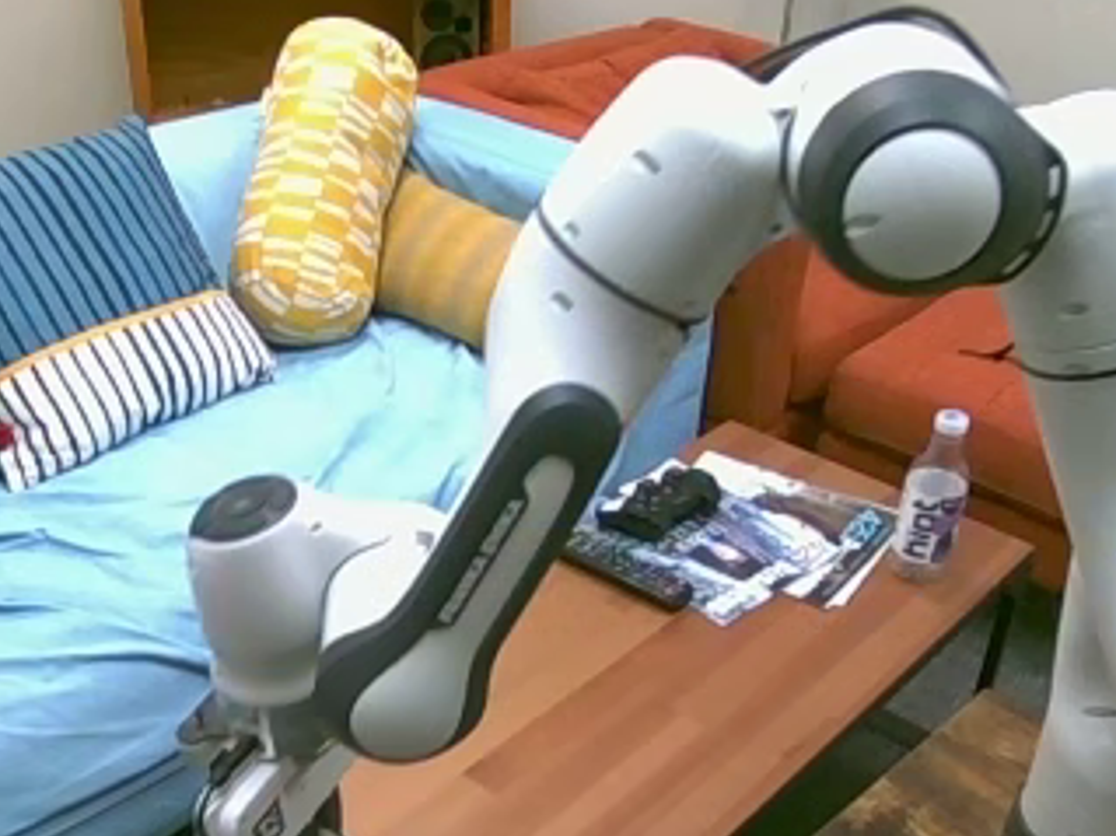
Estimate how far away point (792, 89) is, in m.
0.707
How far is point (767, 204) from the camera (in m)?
0.727
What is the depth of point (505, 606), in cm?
77.2
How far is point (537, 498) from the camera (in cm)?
74.2
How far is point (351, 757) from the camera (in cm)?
100.0
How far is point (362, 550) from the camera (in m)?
0.857
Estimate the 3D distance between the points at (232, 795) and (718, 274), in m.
0.445
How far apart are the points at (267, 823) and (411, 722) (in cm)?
18.3
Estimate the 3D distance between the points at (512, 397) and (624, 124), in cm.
15.1
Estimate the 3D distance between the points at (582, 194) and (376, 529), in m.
0.242
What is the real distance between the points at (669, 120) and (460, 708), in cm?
33.7
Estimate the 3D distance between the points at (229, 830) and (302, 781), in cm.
7.0
